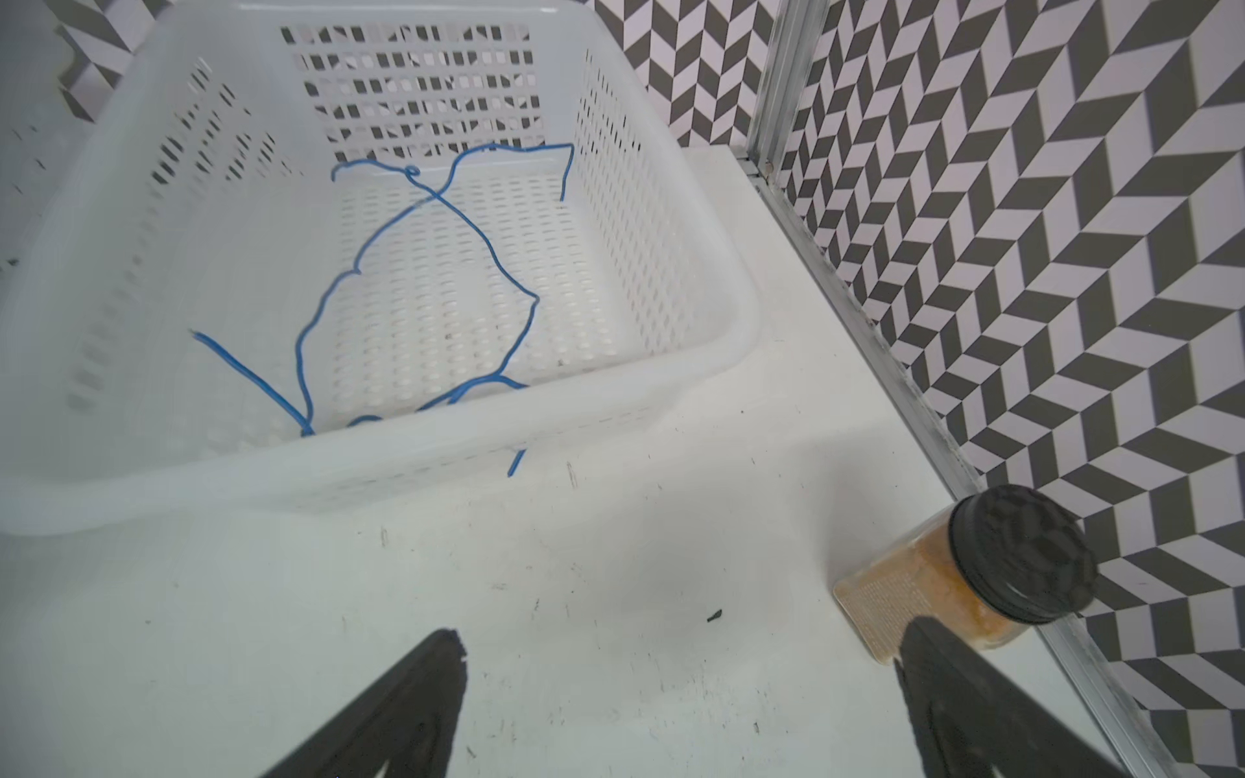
(1) If the arm reached for the image centre instead of the black lid, which way would it be off from the black lid, right or left?
Solution: Left.
(2) After a quarter turn to the left, which edge would the black lid be closer to, the bottom or top?
Solution: Top.
